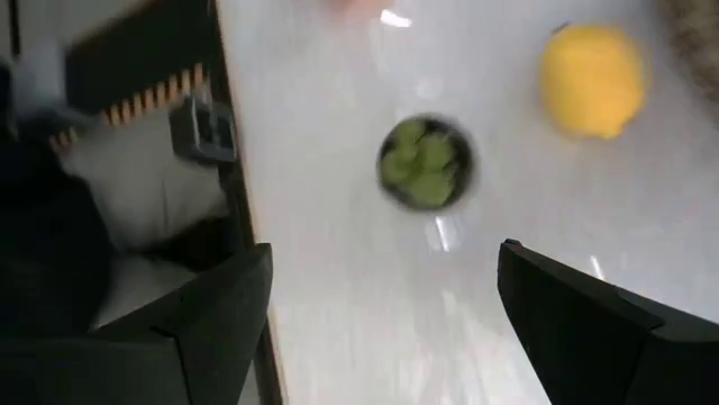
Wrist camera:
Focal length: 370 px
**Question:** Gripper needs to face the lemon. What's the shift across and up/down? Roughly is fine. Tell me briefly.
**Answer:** That's 12cm to the right and 5cm up.

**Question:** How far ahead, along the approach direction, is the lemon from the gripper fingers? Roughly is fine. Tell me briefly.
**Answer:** Roughly 12cm.

